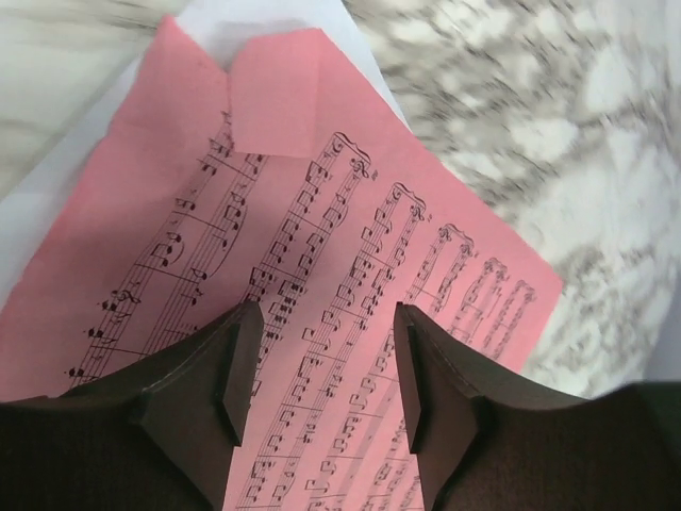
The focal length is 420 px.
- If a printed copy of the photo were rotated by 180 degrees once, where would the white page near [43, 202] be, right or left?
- Right
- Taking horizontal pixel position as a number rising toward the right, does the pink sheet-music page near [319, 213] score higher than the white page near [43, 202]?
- Yes
